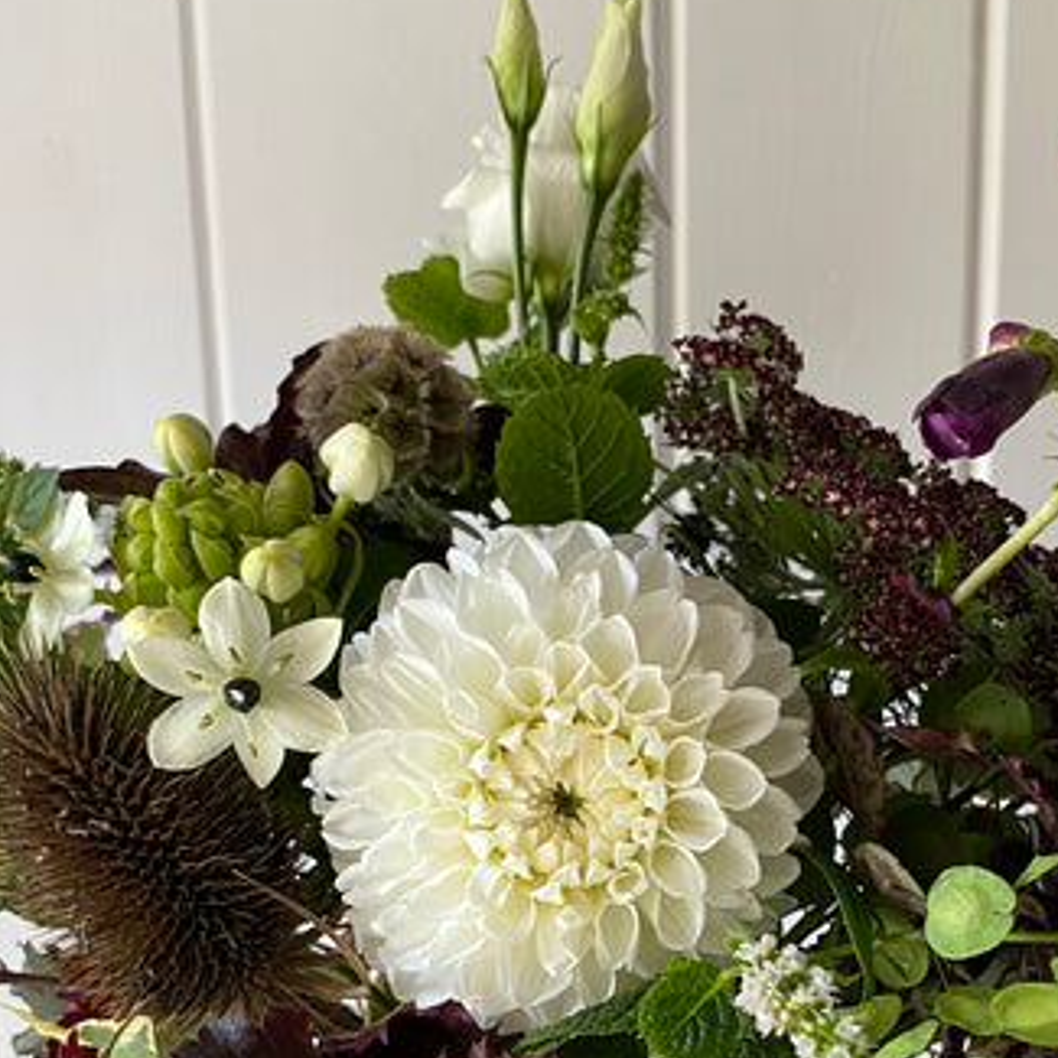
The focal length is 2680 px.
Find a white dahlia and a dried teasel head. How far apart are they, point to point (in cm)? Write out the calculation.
White dahlia: pixel (561, 773), depth ≈ 48.2 cm
Dried teasel head: pixel (138, 851), depth ≈ 50.4 cm
Gap in the image plane ≈ 8.1 cm
Depth gap = 50.4 − 48.2 = 2.2 cm
Total distance = √(gap in the image plane² + depth gap²) = √(8.1² + 2.2²) = 8.4 cm
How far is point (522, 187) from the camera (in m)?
0.56
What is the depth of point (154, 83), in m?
0.80
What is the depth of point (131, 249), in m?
0.82
